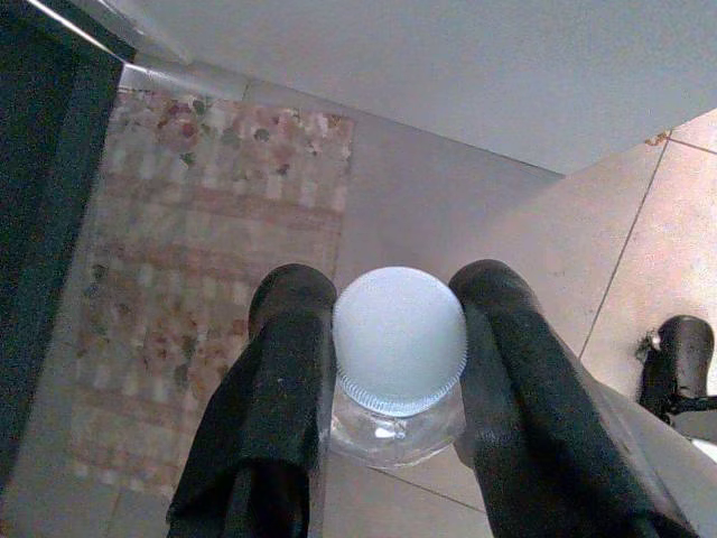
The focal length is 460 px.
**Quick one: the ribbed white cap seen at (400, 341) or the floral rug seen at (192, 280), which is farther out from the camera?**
The floral rug

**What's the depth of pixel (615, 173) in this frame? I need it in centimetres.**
63.4 centimetres

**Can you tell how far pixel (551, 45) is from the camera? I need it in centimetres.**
30.3 centimetres

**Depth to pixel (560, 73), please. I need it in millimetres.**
339 millimetres

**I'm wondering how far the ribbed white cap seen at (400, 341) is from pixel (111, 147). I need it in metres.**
0.768 metres

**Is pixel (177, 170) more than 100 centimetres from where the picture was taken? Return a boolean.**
False

